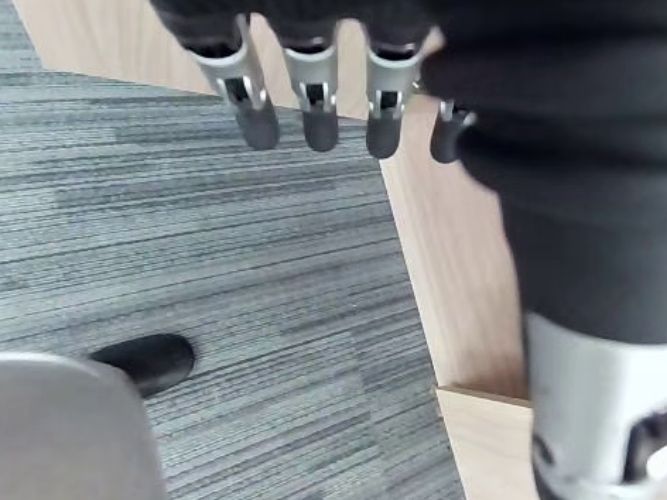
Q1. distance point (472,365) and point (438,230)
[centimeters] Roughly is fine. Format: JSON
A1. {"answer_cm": 20}

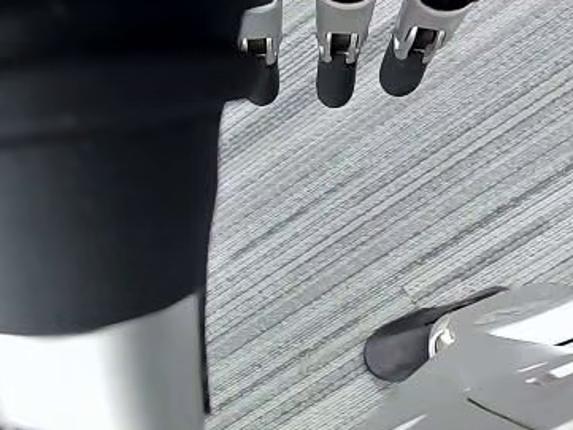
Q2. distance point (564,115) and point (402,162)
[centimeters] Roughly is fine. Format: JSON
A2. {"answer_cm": 20}

